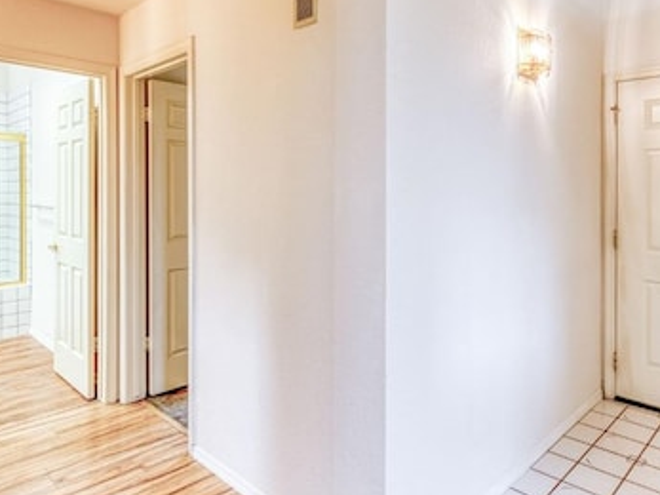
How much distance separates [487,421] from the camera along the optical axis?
222cm

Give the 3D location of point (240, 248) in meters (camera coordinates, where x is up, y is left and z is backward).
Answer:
(0.00, 0.38, -2.34)

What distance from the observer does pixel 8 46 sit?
2.87m

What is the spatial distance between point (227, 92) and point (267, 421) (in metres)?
1.43

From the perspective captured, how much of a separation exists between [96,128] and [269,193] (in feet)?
5.81

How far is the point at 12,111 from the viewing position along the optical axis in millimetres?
5321

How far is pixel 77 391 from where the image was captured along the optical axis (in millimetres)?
3674

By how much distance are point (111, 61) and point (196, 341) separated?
5.85ft

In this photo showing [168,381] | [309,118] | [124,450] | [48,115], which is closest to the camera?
[309,118]

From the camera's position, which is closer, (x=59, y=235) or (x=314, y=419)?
(x=314, y=419)

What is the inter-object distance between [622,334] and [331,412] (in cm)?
217

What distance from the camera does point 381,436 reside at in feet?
5.73

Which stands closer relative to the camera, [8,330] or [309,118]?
[309,118]

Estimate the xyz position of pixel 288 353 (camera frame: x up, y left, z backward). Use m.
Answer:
(-0.41, 0.15, -2.11)

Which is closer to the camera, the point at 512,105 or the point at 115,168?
the point at 512,105

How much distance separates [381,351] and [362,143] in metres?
0.69

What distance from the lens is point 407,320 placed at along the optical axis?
180cm

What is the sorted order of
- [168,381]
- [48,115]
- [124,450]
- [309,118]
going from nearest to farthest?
[309,118], [124,450], [168,381], [48,115]

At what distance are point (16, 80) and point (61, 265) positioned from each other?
2.45 metres

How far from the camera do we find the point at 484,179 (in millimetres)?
2106

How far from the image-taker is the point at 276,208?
2.12 metres

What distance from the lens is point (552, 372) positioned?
2.69 metres

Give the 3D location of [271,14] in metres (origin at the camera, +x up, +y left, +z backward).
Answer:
(0.94, 0.23, -2.09)
